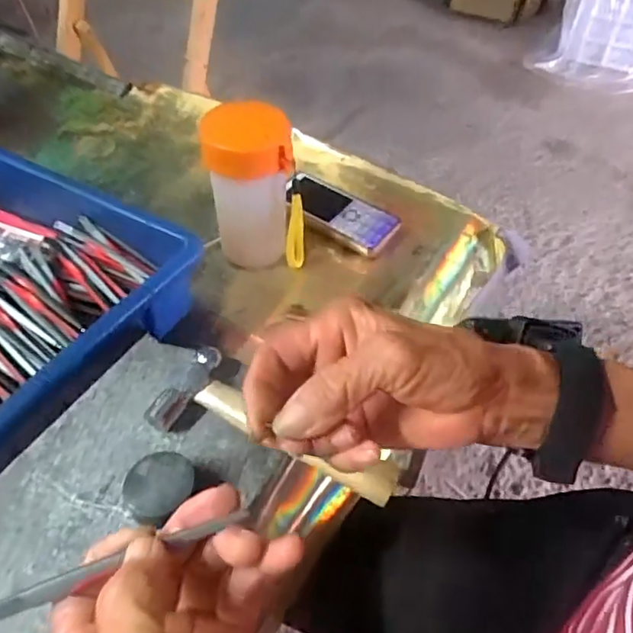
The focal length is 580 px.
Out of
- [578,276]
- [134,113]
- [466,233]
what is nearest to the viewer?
[466,233]

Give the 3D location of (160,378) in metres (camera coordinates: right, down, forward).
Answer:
(-0.102, 0.041, 0.383)

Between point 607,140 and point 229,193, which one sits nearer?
point 229,193

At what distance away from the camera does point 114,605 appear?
7.18 inches

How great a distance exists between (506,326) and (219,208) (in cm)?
27.5

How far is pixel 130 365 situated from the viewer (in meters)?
0.388

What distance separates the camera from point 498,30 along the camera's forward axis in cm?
213.1

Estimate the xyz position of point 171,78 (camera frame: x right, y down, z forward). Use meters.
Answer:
(-0.419, -0.688, 1.688)

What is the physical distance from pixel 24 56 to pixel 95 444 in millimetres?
611

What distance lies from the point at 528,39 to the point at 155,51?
1.315 meters

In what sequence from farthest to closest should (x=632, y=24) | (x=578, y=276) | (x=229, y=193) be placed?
(x=632, y=24), (x=578, y=276), (x=229, y=193)

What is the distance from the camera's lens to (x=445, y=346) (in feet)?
0.805

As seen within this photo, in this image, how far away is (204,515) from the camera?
8.94 inches

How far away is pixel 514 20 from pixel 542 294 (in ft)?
4.543

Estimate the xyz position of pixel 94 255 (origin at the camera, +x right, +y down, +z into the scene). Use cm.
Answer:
(-17.6, -4.8, 46.4)

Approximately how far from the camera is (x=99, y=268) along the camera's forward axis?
46.0 centimetres

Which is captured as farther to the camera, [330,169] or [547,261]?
[547,261]

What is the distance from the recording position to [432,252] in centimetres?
55.2

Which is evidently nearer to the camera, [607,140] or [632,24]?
[607,140]

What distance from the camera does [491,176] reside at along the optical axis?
1494 mm

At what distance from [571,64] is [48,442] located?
2087 mm

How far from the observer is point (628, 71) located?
75.85 inches

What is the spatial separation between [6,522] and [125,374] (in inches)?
4.27
